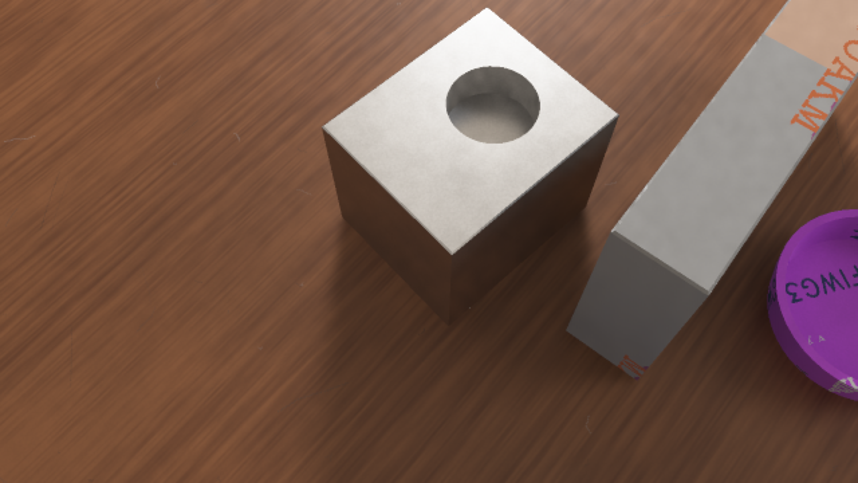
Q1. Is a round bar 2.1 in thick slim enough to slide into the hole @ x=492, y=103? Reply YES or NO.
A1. NO

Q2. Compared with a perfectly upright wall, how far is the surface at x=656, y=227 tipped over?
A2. 90°

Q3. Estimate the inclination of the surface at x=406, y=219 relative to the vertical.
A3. 1°

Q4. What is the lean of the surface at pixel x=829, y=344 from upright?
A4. 90°

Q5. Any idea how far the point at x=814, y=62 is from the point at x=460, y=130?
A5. 4.4 in

